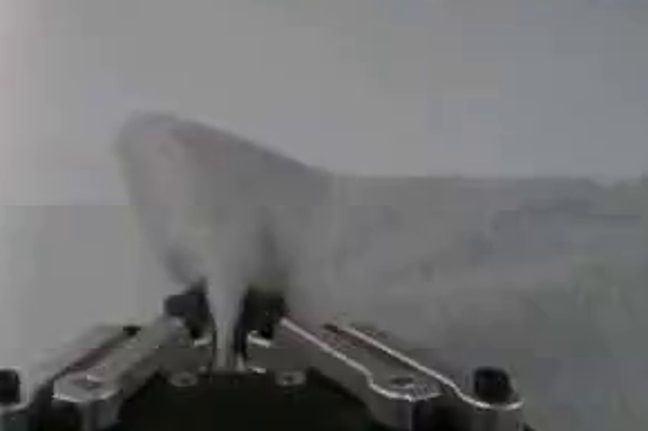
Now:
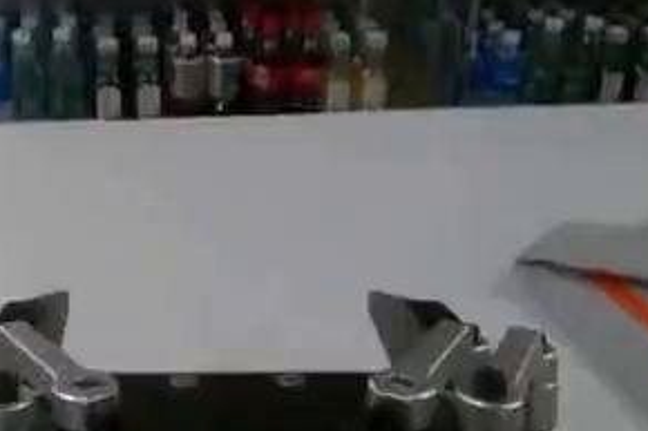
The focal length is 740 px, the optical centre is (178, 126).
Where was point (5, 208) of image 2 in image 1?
[215, 49]
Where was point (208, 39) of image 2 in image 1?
out of view
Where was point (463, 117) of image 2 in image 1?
out of view
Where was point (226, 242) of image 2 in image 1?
[458, 101]
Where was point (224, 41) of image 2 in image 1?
out of view
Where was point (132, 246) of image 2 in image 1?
[361, 97]
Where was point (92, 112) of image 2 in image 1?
out of view
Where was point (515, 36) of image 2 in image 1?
out of view
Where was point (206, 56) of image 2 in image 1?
out of view
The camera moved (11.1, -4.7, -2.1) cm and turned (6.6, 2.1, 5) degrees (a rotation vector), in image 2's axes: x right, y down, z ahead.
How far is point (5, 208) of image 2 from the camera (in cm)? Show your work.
Match in image 1: (215, 49)
Lens distortion: small
Without the rotation = (215, 49) rotated by (-6.6, -2.1, -5) degrees = (185, 133)
Disparity in x = 185 - 5 = 180 px
Pixels from centre = 185 - 178 = 7 px
Depth = (focal length · move right - pixels from centre · move ahead) / disparity = (740 · 11.1 - 7 · (-2.1)) / 180 = (8214 - (-14.7)) / 180 = 8228.7 / 180 = 45.7 cm
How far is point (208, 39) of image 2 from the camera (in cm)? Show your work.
Match in image 1: out of view, so can't triangulate
Estimated depth ≈ 137.6 cm
